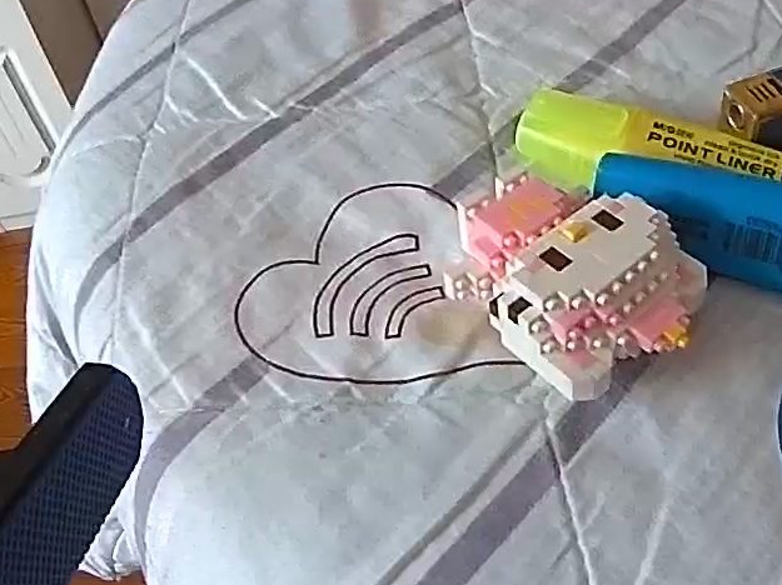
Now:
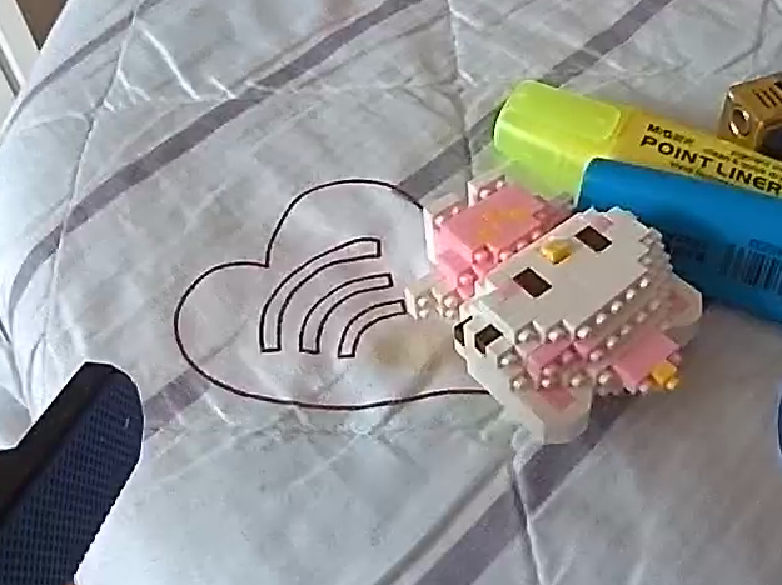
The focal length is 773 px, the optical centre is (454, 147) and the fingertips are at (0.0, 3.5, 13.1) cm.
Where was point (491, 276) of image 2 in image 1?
[519, 256]
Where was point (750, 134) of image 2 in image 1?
[745, 126]
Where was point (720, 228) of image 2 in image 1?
[720, 208]
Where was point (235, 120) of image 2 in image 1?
[280, 136]
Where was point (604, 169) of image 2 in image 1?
[616, 162]
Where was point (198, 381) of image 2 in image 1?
[259, 366]
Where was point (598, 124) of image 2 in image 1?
[609, 124]
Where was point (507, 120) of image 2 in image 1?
[526, 125]
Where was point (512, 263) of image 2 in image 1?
[537, 244]
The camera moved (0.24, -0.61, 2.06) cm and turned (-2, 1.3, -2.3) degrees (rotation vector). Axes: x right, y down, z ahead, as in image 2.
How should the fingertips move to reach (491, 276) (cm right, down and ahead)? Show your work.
Match in image 1: (519, 256)
Lens distortion: small
With the camera's turn undone = (519, 256) rotated by (2, -1.3, 2.3) degrees = (497, 231)
Disparity in y = 231 - 276 = -45 px
Pixels from centre = 231 - 147 = 84 px
Depth = (focal length * move down - pixels from centre * move ahead) / disparity = (773 * (-0.61) - 84 * 2.06) / (-45) = (-471.53 - 173.04) / (-45) = -644.57 / (-45) = 14.3 cm
Right of the camera = (x - centre x) * depth / focal length = (491 - 454) * 14.3 / 773 = 0.7 cm
Down from the camera = (y - centre y) * depth / focal length = (276 - 147) * 14.3 / 773 = 2.4 cm
Offset = (right, down, depth) - fingertips = (0.7, 2.4, 14.3) - (0.0, 3.5, 13.1) = (0.7, -1.1, 1.2) cm
Is that point where the fingertips would close? maybe
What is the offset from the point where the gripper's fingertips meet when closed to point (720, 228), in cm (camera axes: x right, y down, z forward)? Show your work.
Match in image 1: (720, 208)
Lens distortion: small
With the camera's turn undone = (720, 208) rotated by (2, -1.3, 2.3) degrees = (698, 191)
Disparity in y = 191 - 228 = -37 px
Pixels from centre = 191 - 147 = 44 px
Depth = (focal length * move down - pixels from centre * move ahead) / disparity = (773 * (-0.61) - 44 * 2.06) / (-37) = (-471.53 - 90.64) / (-37) = -562.17 / (-37) = 15.2 cm
Right of the camera ~ 5.5 cm
Down from the camera ~ 1.7 cm
Offset = (right, down, depth) - fingertips = (5.5, 1.7, 15.2) - (0.0, 3.5, 13.1) = (5.5, -1.8, 2.1) cm
Is that point where the fingertips would close? no
